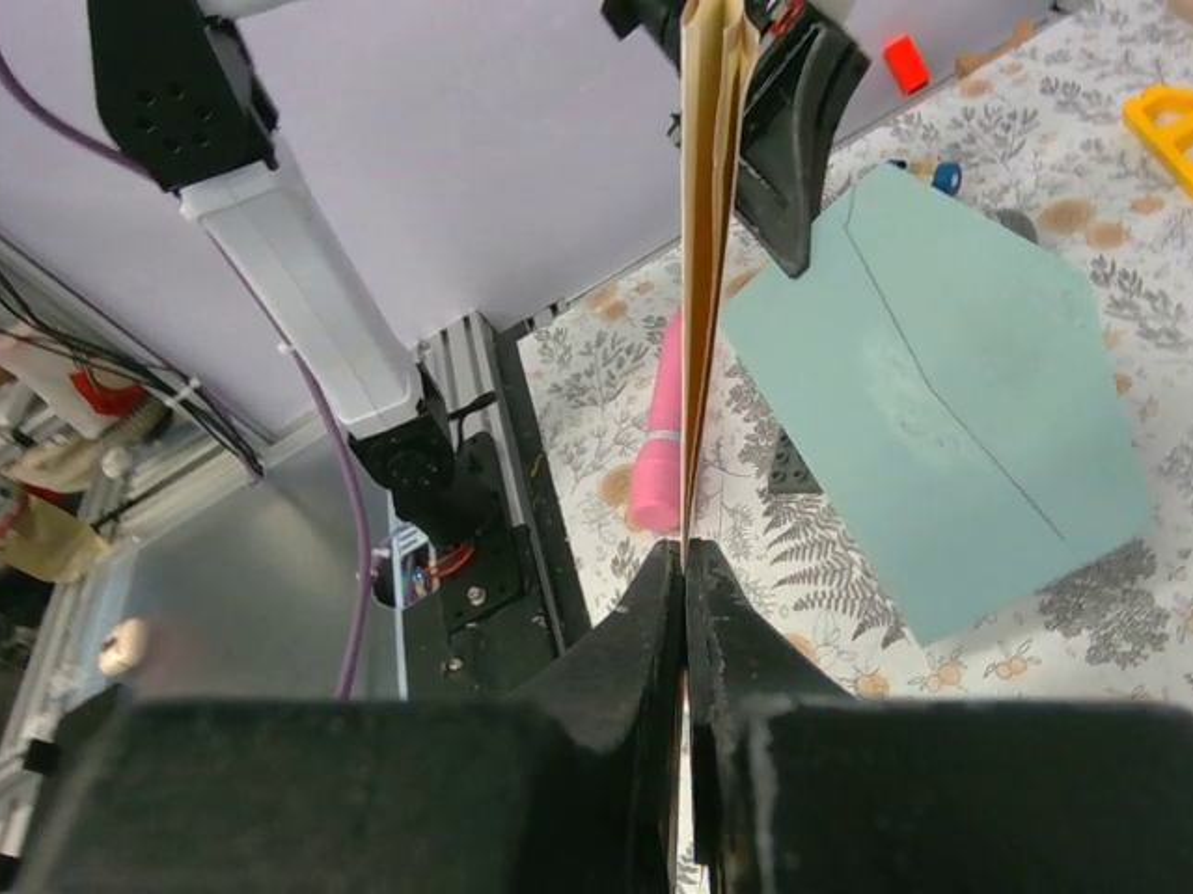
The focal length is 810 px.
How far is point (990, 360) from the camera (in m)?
0.382
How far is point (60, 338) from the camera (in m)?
0.762
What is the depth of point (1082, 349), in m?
0.361
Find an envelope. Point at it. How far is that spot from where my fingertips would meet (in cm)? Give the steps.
Where the fingertips would meet: pixel (687, 555), depth ≈ 14.9 cm
Envelope: pixel (923, 352), depth ≈ 40.0 cm
Forward = object depth − fingertip depth = 40.0 − 14.9 = 25.1 cm
Right of the fingertips ≈ 11.6 cm
Down from the fingertips ≈ -7.0 cm
Total distance = √(forward² + right² + down²) = √(25.1² + 11.6² + (-7.0)²) = 28.5 cm
